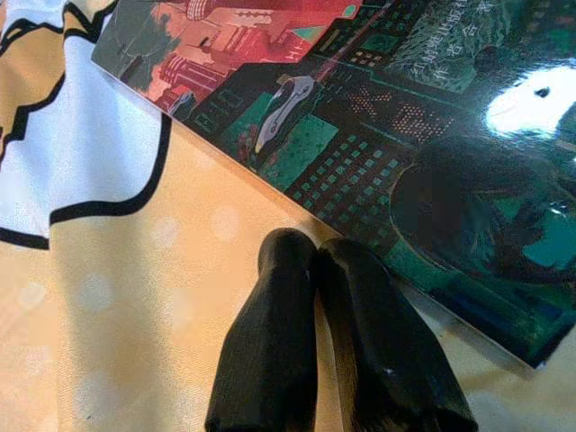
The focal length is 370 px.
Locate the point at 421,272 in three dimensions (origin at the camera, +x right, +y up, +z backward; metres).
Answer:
(0.029, -0.013, -0.082)

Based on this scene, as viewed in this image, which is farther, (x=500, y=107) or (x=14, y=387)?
(x=14, y=387)

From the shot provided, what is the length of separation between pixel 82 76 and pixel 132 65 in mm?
34

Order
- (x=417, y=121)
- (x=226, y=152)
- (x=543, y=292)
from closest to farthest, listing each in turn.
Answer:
1. (x=543, y=292)
2. (x=417, y=121)
3. (x=226, y=152)

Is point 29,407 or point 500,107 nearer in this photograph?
point 500,107

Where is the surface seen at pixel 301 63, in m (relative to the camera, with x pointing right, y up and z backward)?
(0.003, 0.047, -0.111)

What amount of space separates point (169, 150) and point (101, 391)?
0.268 ft

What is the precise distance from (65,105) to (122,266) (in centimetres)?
9.8

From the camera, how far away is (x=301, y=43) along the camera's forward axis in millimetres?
114

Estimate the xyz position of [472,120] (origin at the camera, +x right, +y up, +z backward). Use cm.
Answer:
(4.2, 2.2, -8.4)

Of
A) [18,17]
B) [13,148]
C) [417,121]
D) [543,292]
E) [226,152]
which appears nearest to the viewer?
[543,292]

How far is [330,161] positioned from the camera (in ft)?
0.33

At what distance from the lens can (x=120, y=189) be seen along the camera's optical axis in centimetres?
13.4

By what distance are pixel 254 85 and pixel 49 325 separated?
0.362 ft

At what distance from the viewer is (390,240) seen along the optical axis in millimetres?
87

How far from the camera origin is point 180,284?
0.12 meters

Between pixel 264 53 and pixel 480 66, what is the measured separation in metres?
0.07

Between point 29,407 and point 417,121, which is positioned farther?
point 29,407

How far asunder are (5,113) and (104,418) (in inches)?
7.12

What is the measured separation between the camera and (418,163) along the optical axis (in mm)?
88

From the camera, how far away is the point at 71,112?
165 mm

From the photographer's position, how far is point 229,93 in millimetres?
124

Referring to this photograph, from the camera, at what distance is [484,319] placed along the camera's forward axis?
7.4 cm
